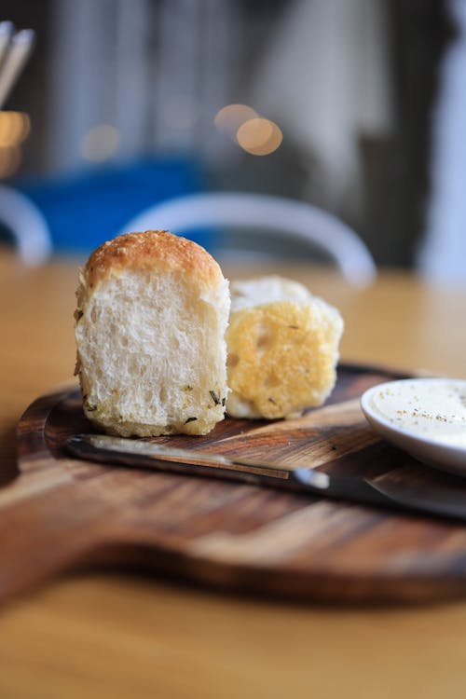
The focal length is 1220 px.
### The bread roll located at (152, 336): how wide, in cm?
6.0

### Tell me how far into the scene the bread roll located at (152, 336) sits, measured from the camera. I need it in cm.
49.9

